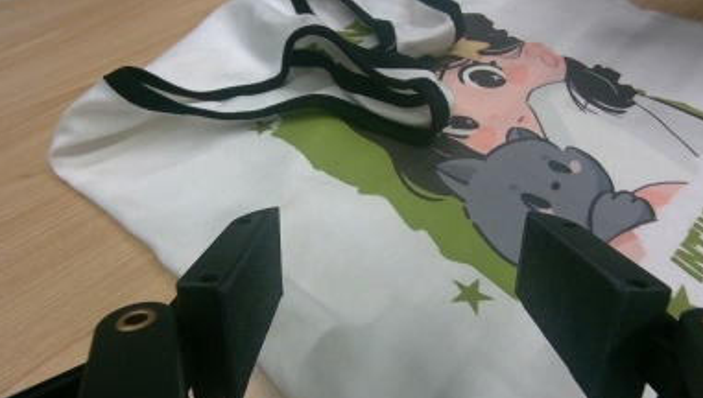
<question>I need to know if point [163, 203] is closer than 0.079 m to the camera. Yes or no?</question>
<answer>No</answer>
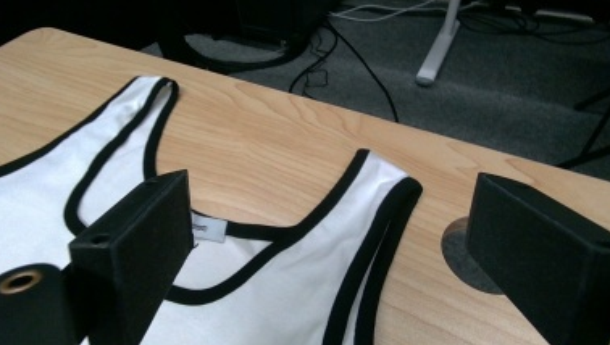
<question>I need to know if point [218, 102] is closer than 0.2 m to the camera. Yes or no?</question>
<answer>No</answer>
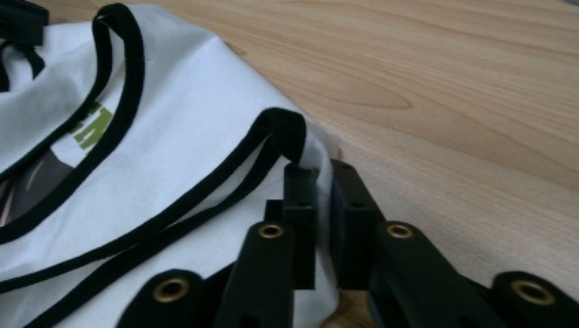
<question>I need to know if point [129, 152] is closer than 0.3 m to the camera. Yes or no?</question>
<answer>Yes</answer>
